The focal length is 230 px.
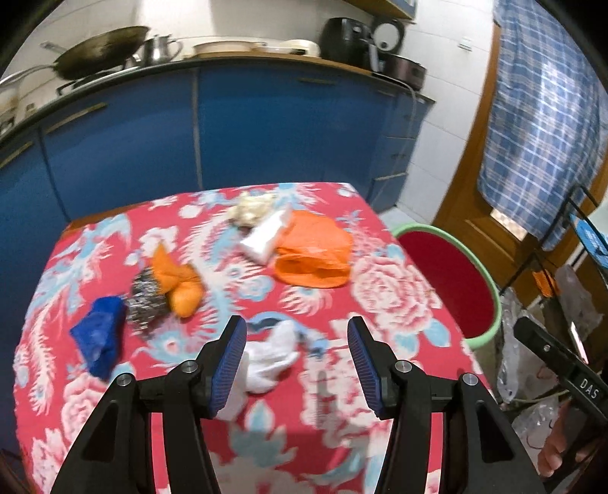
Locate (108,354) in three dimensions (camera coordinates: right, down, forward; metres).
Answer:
(-0.176, 0.087, 0.151)

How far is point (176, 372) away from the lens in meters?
0.069

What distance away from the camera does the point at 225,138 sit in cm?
53.3

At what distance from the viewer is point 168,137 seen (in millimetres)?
432

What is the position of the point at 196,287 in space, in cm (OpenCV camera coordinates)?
(-10.1, 2.7, 21.5)

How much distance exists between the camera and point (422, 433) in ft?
0.147

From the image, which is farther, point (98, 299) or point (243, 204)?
point (243, 204)

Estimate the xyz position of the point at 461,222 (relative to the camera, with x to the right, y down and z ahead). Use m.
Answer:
(0.971, -0.229, 1.149)

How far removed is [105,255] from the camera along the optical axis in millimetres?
248

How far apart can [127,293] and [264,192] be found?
26.3 cm

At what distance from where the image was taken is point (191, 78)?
1.199ft

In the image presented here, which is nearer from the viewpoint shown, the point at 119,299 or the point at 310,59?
the point at 119,299

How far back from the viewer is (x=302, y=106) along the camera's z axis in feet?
1.975

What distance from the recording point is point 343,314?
231 millimetres

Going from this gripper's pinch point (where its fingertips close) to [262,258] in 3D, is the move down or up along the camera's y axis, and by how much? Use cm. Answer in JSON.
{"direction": "up", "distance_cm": 3.6}

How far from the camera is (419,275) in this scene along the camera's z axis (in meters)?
0.282

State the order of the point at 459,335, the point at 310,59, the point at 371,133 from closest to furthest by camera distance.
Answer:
the point at 459,335 < the point at 310,59 < the point at 371,133

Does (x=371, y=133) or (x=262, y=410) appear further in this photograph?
(x=371, y=133)

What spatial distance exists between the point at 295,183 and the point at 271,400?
1.156 ft

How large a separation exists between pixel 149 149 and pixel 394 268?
0.555m

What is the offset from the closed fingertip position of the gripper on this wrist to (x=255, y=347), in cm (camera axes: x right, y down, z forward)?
(-2.9, 2.3, 1.6)

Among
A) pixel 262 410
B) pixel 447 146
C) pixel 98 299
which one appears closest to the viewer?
pixel 262 410

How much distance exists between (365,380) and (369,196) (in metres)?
1.219

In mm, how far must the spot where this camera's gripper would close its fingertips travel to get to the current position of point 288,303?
106

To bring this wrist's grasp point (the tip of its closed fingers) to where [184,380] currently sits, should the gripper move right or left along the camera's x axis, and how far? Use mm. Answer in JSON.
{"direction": "left", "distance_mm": 39}

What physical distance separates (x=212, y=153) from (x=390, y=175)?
39.74 inches

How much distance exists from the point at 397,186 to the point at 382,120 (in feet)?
1.795
